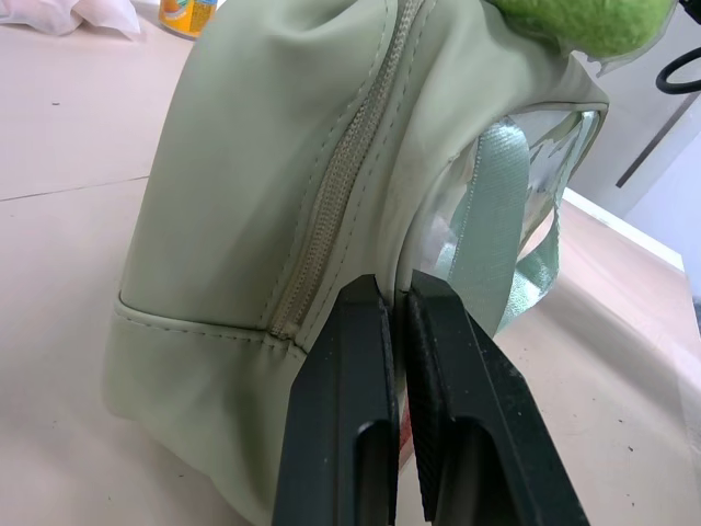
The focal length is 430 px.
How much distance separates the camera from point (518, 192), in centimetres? It's about 12.1cm away.
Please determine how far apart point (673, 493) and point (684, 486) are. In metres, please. Around 0.016m.
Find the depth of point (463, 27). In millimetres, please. Looks like 96mm.
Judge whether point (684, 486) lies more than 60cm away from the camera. no
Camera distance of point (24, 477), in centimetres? That's 12.3cm.
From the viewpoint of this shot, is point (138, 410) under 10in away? yes
